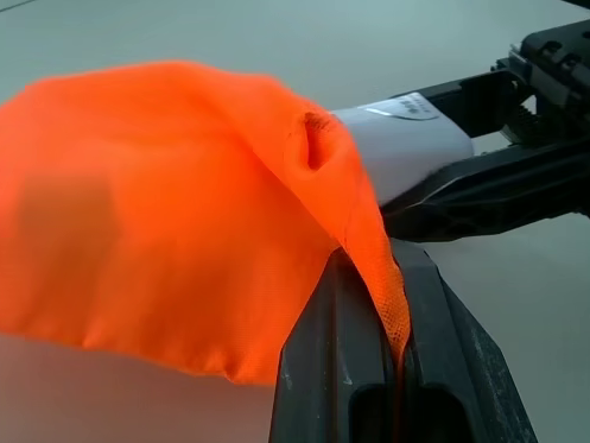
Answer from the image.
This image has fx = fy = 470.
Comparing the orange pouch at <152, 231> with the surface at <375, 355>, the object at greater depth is the orange pouch at <152, 231>.
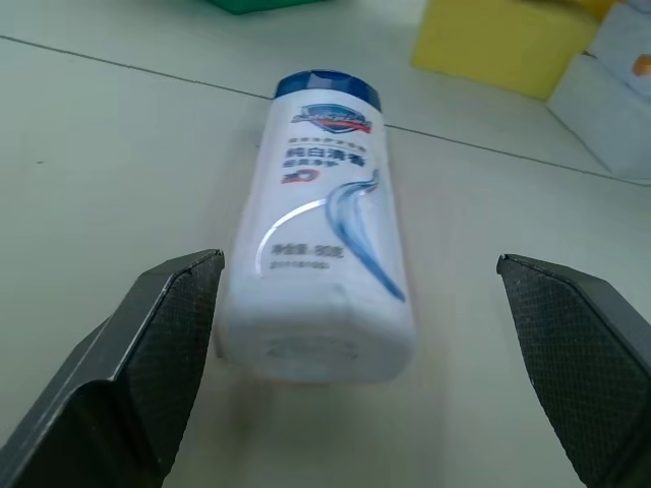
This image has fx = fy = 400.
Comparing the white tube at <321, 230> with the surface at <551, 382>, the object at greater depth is the white tube at <321, 230>.
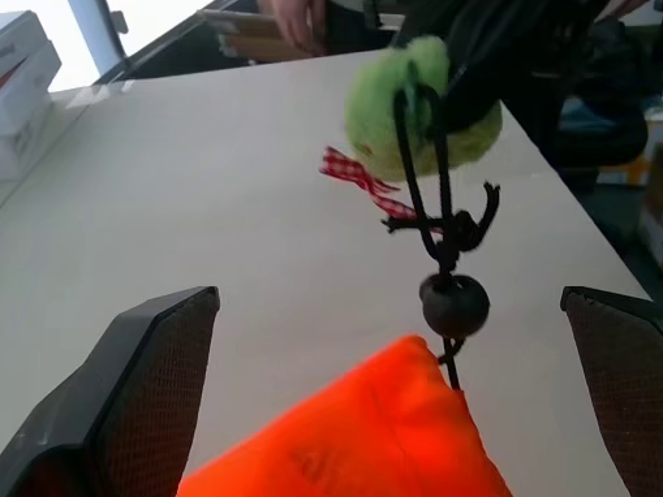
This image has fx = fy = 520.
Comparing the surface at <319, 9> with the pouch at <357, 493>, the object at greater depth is the surface at <319, 9>.
